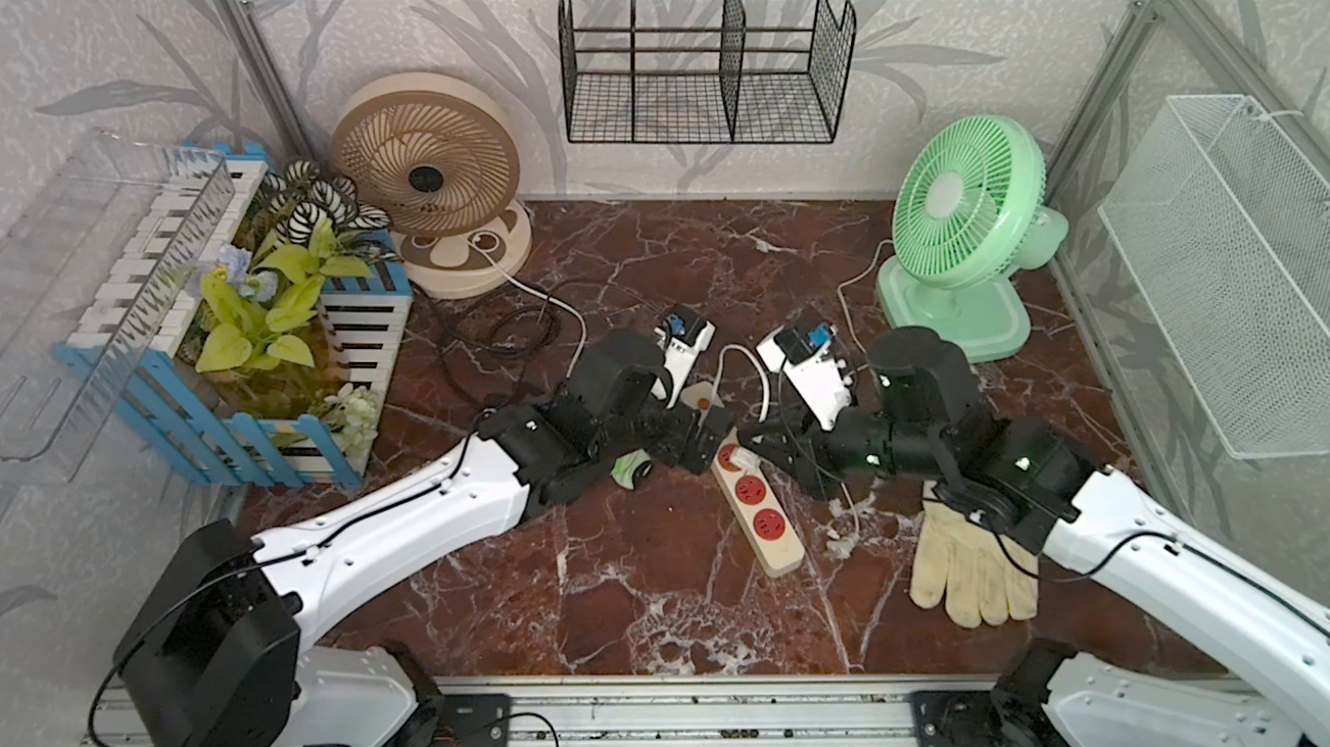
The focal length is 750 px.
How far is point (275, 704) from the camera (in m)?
0.431
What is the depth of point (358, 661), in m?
0.600
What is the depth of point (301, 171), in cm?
88.5
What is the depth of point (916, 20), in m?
1.040
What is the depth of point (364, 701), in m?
0.573
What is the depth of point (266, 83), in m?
1.055
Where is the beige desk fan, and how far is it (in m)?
(432, 156), 0.936 m
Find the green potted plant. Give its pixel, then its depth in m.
(255, 305), 0.817 m
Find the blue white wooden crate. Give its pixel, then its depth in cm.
(232, 343), 74.6 cm
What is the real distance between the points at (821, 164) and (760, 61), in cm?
23.7
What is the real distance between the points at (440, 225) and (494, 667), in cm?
55.0
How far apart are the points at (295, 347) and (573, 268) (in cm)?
46.7
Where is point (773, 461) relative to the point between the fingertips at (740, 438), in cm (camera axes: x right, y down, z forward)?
2.7, 1.4, -3.0
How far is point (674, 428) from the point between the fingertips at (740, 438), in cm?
6.3
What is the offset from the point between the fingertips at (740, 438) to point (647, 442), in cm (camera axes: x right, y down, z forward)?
-8.8, 0.0, -1.8
